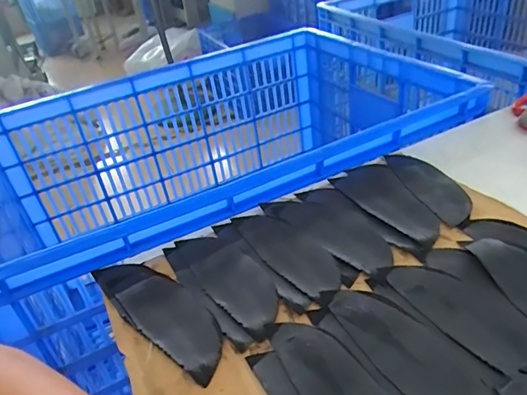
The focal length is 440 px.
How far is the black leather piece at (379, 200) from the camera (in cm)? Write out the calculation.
Opposite edges: (348, 171), (438, 237)
True size ≈ 11.0 cm
Apparent size = √((438 - 348)² + (237 - 171)²) = 112 px
Distance from the camera = focal length · true size / apparent size = 440 · 11.0 / 112 = 43.2 cm
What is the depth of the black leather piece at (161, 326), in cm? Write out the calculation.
Opposite edges: (92, 271), (213, 375)
True size ≈ 12.9 cm
Apparent size = √((213 - 92)² + (375 - 271)²) = 160 px
Distance from the camera = focal length · true size / apparent size = 440 · 12.9 / 160 = 35.5 cm
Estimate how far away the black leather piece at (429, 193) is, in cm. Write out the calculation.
Opposite edges: (392, 154), (465, 220)
True size ≈ 10.0 cm
Apparent size = √((465 - 392)² + (220 - 154)²) = 98 px
Distance from the camera = focal length · true size / apparent size = 440 · 10.0 / 98 = 44.9 cm
